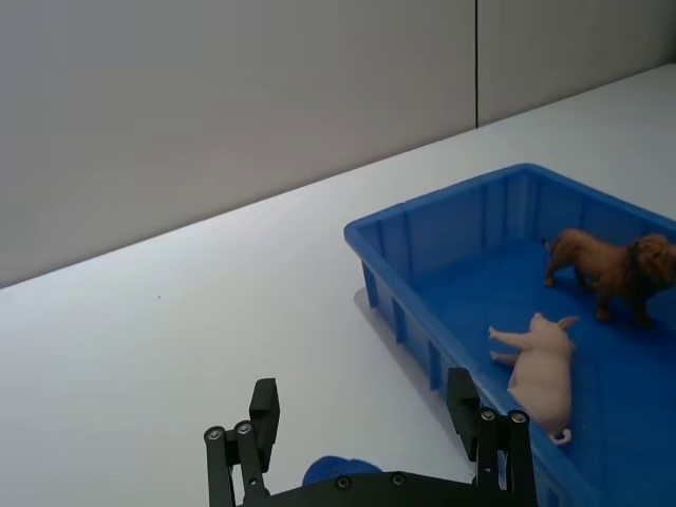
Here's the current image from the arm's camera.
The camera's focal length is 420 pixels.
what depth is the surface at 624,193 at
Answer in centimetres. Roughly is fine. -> 42 centimetres
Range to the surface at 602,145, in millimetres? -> 517 millimetres
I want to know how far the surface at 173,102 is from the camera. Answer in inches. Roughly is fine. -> 18 inches
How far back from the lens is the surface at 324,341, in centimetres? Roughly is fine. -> 31 centimetres
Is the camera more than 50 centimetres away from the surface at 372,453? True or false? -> False
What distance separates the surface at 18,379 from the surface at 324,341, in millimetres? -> 248 millimetres
